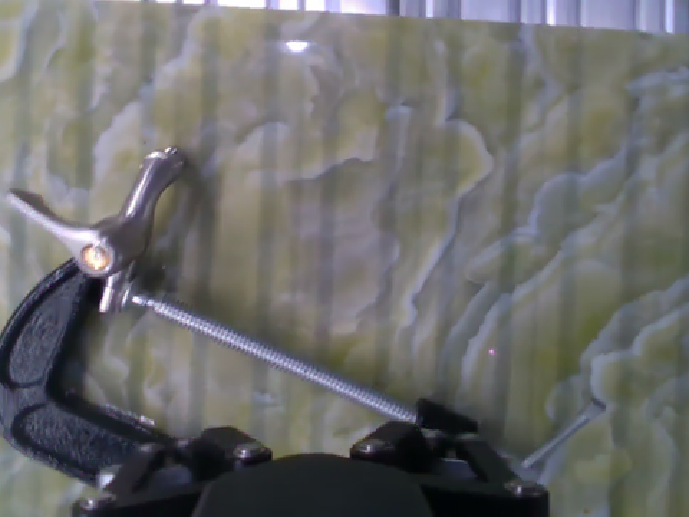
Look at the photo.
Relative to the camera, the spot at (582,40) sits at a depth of 43.4 centimeters.
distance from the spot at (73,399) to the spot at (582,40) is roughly 40.5 centimeters
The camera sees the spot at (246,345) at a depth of 41.1 centimeters.
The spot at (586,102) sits 43.5 centimeters from the camera.
